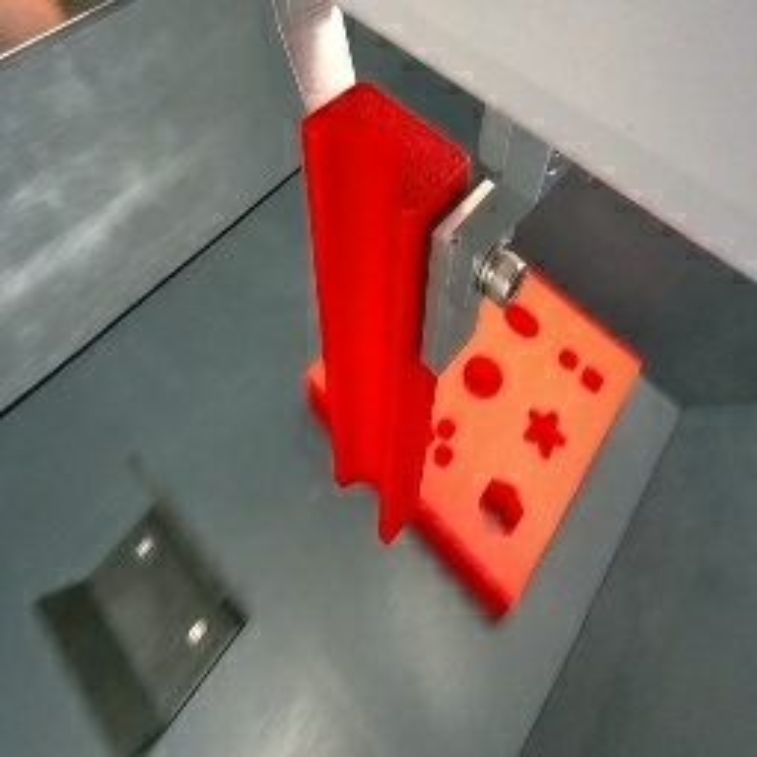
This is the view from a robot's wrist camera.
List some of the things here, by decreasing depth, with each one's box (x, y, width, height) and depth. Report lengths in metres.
1. red board with holes: [414, 275, 228, 343]; 0.423 m
2. metal bracket: [38, 503, 207, 254]; 0.375 m

